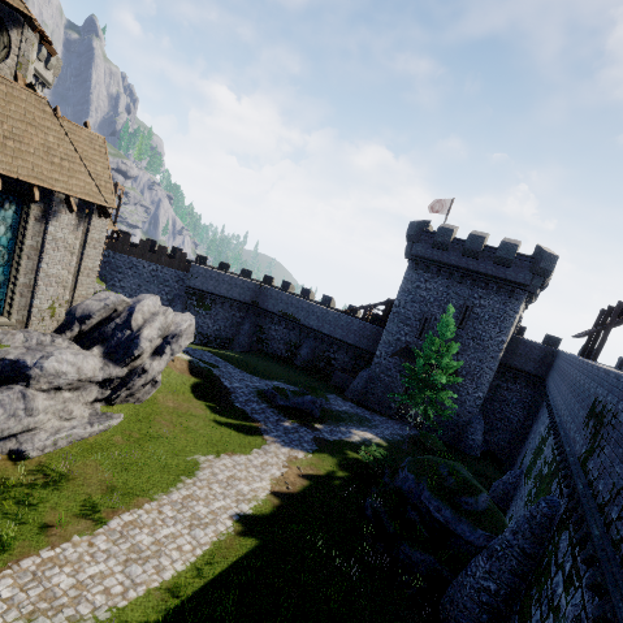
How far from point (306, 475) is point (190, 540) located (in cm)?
860

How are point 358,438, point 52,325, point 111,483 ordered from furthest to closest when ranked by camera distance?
point 358,438 > point 52,325 > point 111,483

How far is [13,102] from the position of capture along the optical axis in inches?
603

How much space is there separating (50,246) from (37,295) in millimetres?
2053

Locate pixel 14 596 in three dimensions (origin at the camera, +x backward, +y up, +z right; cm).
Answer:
(-988, -732, -762)

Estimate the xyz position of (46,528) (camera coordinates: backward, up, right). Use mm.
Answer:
(-12209, -6791, -8278)

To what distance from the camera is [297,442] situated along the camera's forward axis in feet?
81.3

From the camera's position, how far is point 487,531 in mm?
17092

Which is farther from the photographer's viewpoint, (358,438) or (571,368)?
(358,438)

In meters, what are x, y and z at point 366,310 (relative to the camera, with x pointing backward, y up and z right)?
(-43.77, -0.05, 5.64)

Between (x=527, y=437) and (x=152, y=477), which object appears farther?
(x=527, y=437)

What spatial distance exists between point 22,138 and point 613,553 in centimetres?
1997

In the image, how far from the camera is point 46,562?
11125 millimetres

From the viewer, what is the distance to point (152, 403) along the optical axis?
72.8ft

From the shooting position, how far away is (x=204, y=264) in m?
50.7

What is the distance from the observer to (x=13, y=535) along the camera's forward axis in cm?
1100

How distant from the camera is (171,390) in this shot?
2461cm

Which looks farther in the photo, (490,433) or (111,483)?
(490,433)

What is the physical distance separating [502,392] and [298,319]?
21.6 m

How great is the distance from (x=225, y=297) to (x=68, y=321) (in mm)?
30108

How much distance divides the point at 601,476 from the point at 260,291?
1676 inches

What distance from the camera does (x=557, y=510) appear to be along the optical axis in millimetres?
12976

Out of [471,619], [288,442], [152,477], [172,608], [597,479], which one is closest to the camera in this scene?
[597,479]
